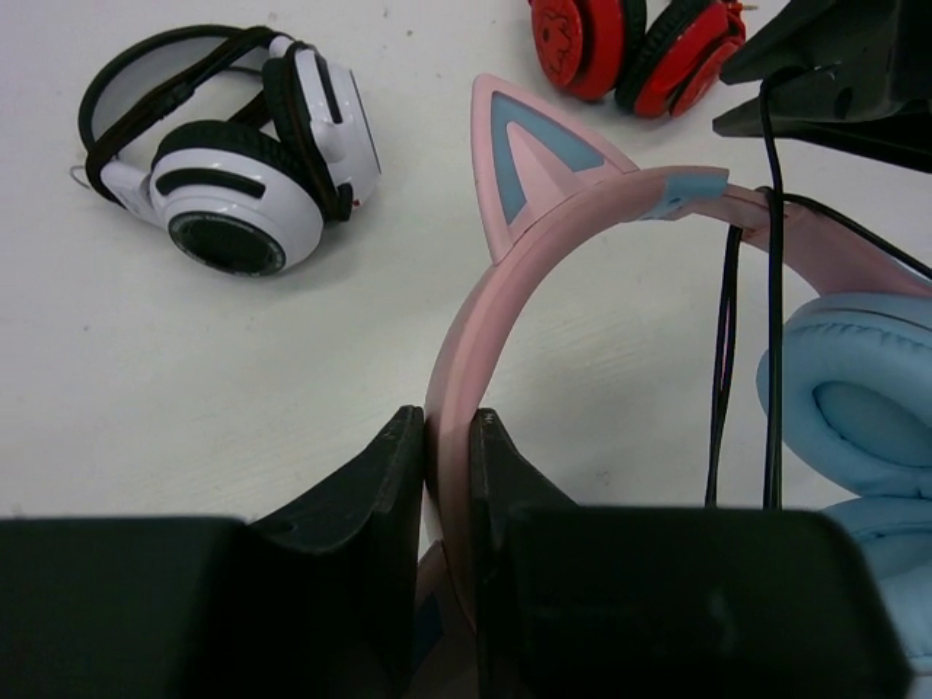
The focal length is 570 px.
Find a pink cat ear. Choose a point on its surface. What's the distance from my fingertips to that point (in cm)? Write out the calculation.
Where the fingertips would meet: pixel (447, 419), depth ≈ 14.9 cm
Pink cat ear: pixel (532, 153), depth ≈ 15.1 cm
Forward = object depth - fingertip depth = 15.1 - 14.9 = 0.2 cm
Right of the fingertips ≈ 2.2 cm
Down from the fingertips ≈ -7.0 cm
Distance = sqrt(forward^2 + right^2 + down^2) = sqrt(0.2^2 + 2.2^2 + (-7.0)^2) = 7.3 cm
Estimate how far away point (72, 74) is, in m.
0.410
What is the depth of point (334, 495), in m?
0.087
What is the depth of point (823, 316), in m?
0.191
